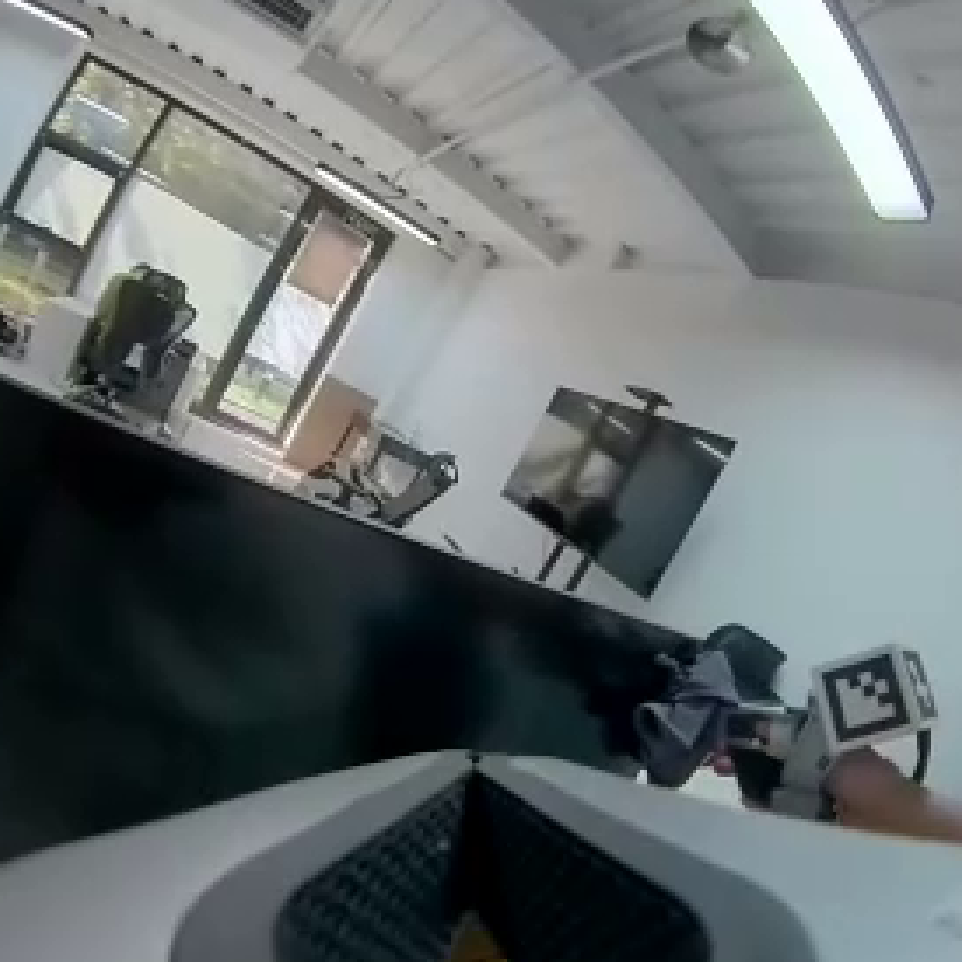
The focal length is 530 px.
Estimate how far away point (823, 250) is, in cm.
215.6
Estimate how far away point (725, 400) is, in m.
2.450
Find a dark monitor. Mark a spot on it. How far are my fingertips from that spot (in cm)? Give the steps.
Where the fingertips would meet: at (496, 742), depth ≈ 11.0 cm
Dark monitor: at (617, 484), depth ≈ 227.9 cm
Ahead = object depth - fingertip depth = 227.9 - 11.0 = 216.9 cm
Right of the fingertips ≈ 68.7 cm
Down from the fingertips ≈ -12.4 cm
Distance = √(ahead² + right² + down²) = √(216.9² + 68.7² + (-12.4)²) = 227.9 cm
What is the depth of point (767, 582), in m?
2.019
